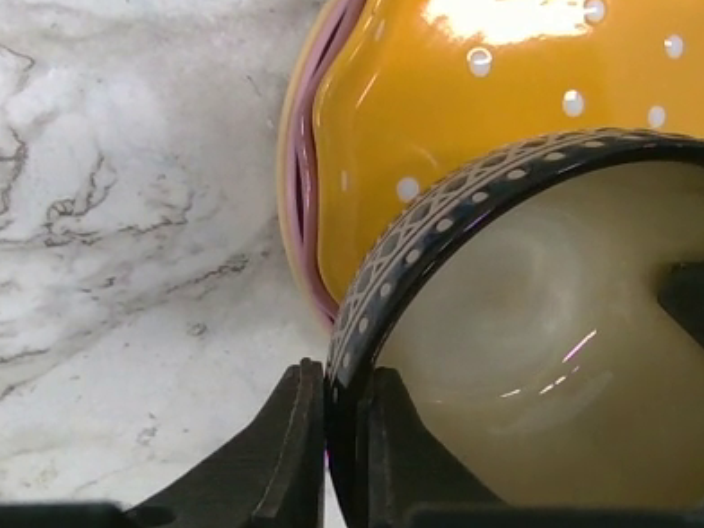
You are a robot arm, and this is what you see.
How far into the scene is the spot at pixel (559, 333), counting from the camera?
0.186 metres
How far away from the viewer does the spot at pixel (376, 139) sit?
0.228 metres
Estimate the distance between the camera and the spot at pixel (609, 8).
0.242 metres
Guess how far the spot at pixel (180, 460) is from the lens.
0.270 metres
Does the spot at pixel (485, 36) or the spot at pixel (561, 157) sit farther from the camera?
The spot at pixel (485, 36)
Tell me the distance between the camera and the spot at pixel (611, 216).
0.163 metres
